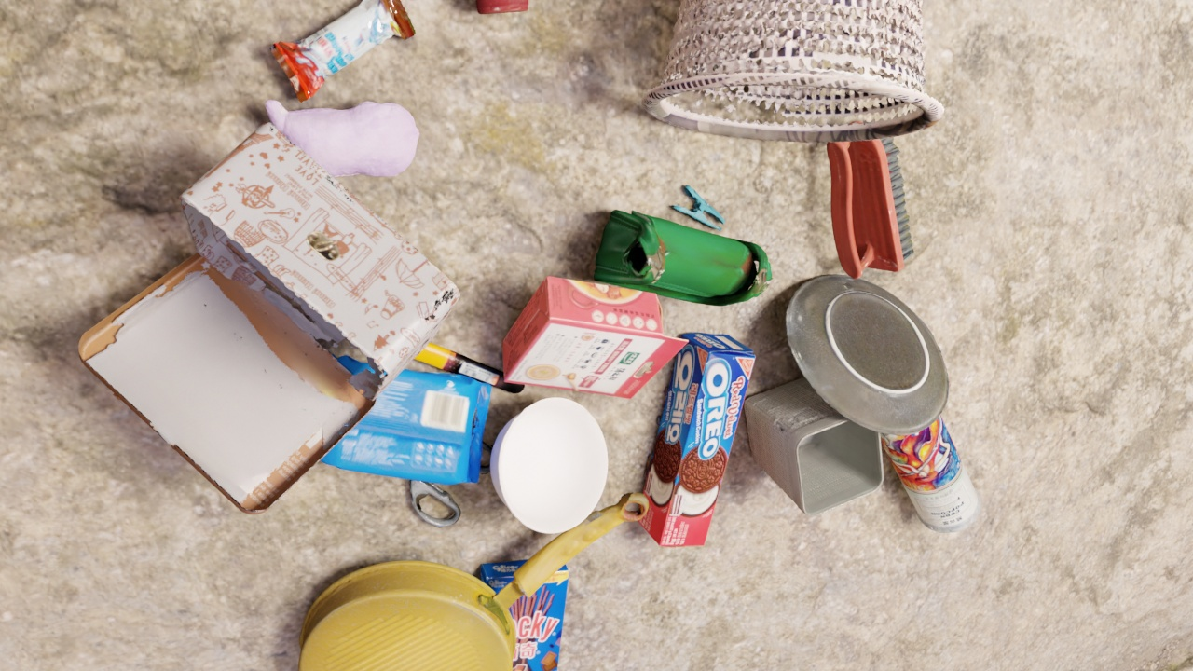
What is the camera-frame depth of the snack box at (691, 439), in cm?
83.6
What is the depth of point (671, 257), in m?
0.70
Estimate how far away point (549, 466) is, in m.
0.74
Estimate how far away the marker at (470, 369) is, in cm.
75.4
